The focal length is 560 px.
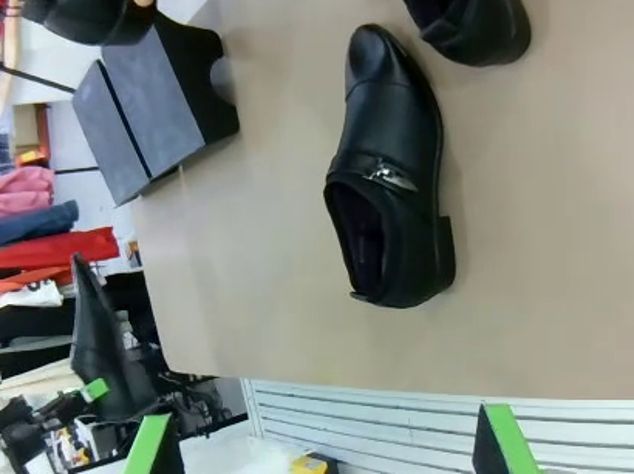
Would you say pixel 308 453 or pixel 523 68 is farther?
pixel 308 453

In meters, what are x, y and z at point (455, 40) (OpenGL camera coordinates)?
(0.100, 0.143, -0.383)

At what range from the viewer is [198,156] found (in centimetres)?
90.5

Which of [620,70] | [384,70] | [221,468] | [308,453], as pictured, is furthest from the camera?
[221,468]

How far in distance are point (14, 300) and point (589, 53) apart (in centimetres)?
202.7

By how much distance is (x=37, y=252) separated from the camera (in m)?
1.962

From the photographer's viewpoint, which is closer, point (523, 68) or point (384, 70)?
point (523, 68)

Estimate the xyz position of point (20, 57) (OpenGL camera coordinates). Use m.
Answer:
(-1.755, 1.082, -2.915)

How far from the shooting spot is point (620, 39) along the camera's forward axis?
356 mm

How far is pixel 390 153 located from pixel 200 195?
0.503m

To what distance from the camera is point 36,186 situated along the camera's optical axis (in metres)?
2.119

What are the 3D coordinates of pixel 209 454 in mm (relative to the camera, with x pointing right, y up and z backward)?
(-268, -540, -1311)

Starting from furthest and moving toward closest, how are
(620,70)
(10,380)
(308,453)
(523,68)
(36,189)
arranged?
(36,189) → (10,380) → (308,453) → (523,68) → (620,70)

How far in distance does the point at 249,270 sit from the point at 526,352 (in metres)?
0.459

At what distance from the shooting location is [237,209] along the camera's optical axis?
0.830 meters

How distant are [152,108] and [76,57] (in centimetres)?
269.1

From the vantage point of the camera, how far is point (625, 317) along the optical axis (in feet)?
1.273

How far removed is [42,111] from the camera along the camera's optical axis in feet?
20.339

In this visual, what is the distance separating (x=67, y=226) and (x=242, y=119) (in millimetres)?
1604

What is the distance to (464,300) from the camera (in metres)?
0.518

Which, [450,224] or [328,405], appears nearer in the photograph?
[450,224]

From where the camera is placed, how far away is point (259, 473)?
1043mm

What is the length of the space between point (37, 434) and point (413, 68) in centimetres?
68.6
